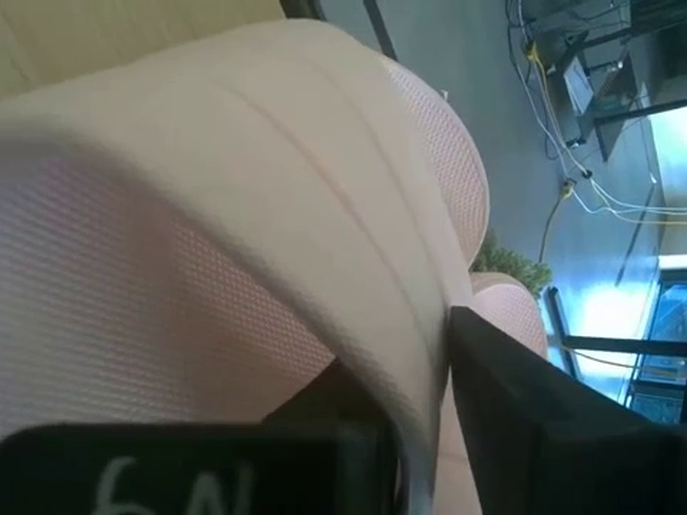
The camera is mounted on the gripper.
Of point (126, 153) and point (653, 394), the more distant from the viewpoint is point (653, 394).
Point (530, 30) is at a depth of 97.4 inches.
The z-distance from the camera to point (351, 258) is 3.1 inches.
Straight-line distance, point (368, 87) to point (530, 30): 112.5 inches.
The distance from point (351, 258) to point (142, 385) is 2.9 inches.
